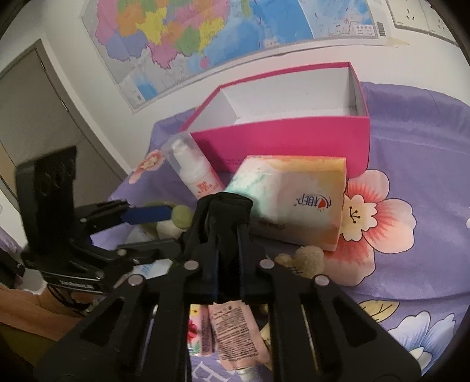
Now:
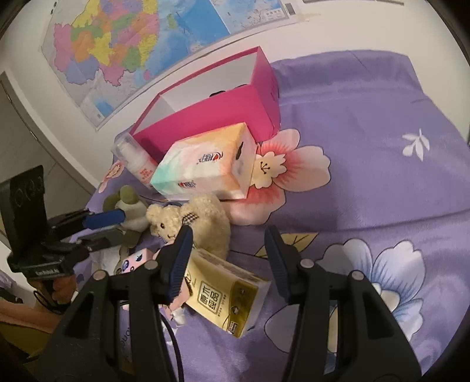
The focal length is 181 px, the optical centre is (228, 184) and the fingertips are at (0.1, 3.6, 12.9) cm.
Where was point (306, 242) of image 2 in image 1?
[389, 312]
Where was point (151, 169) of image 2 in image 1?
[212, 183]
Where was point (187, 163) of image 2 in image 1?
[279, 199]
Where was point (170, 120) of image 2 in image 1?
[244, 128]
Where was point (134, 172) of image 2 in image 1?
[190, 183]
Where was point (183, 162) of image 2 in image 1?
[272, 195]
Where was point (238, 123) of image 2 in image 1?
[338, 157]
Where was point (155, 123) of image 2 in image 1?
[223, 127]
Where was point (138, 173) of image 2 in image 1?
[194, 185]
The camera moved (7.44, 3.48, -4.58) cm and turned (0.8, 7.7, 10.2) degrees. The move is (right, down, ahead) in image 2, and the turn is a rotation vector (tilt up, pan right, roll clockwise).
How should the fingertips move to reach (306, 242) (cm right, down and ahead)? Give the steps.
Same point in image 1: (389, 312)
Lens distortion: too large to triangulate
Depth ≈ 13.6 cm
Right of the camera ≈ 6.5 cm
Down from the camera ≈ 4.8 cm
Offset = (right, down, depth) − fingertips = (6.5, 4.8, 13.6) − (0.1, 3.6, 12.9) = (6.4, 1.2, 0.7) cm
Between the fingers? no
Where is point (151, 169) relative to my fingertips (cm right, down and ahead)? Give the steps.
Same point in image 1: (212, 183)
Lens distortion: too large to triangulate
Depth ≈ 28.5 cm
Right of the camera ≈ -13.0 cm
Down from the camera ≈ -2.6 cm
Offset = (right, down, depth) − fingertips = (-13.0, -2.6, 28.5) − (0.1, 3.6, 12.9) = (-13.1, -6.2, 15.6) cm
Between the fingers? no
